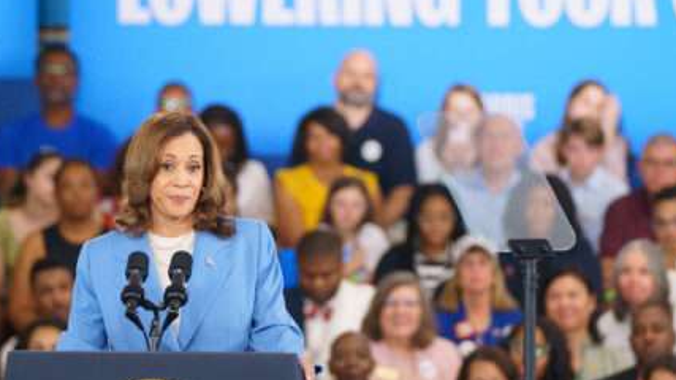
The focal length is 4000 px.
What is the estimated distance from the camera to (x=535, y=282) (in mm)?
8372

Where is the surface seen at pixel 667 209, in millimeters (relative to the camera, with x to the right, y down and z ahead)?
(1219, 73, 14796)

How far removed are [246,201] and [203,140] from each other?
25.3 ft

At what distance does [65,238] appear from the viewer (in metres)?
14.8

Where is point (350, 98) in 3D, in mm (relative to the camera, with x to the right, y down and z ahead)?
(50, -362, 15906)

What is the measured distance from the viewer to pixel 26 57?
17261 millimetres

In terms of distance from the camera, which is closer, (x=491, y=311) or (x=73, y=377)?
(x=73, y=377)

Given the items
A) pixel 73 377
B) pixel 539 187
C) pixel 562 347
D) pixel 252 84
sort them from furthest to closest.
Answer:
pixel 252 84, pixel 562 347, pixel 539 187, pixel 73 377

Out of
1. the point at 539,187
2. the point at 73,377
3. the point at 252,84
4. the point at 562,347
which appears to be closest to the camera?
the point at 73,377

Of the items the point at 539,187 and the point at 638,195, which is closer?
the point at 539,187

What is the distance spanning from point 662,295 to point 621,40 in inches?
112

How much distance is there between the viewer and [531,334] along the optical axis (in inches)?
323

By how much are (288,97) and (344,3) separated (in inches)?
18.0

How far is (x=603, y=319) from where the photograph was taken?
14.0 meters

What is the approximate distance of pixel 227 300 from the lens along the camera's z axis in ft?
23.9

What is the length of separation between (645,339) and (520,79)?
124 inches

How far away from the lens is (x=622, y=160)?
1576 cm

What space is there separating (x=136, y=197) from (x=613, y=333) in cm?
684

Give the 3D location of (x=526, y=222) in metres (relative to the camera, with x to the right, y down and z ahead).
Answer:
(0.41, 0.07, 8.63)

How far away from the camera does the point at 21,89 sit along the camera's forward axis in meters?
16.7

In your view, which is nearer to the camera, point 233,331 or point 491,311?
point 233,331

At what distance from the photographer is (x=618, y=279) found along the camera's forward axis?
14243 millimetres

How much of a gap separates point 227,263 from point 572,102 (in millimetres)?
8751
